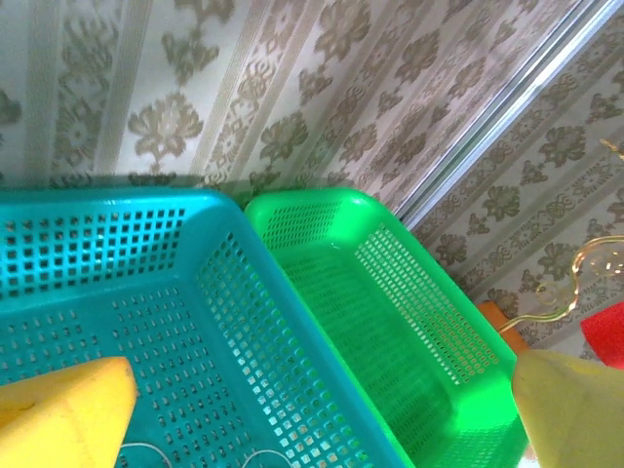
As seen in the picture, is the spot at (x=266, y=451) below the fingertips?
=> yes
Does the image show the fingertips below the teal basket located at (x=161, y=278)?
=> yes
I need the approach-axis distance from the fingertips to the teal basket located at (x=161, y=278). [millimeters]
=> 279 millimetres
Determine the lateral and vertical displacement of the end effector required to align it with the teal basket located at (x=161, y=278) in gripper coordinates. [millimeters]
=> 170 millimetres left, 150 millimetres down
